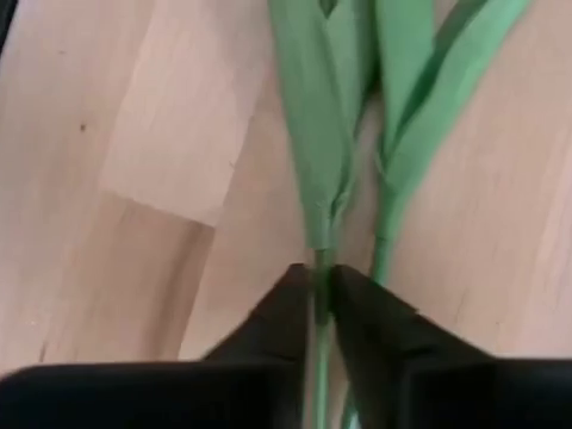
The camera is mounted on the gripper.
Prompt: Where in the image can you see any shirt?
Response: not in frame

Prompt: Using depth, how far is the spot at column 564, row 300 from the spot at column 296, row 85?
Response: 0.089m

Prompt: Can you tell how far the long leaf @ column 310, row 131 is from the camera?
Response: 0.102m

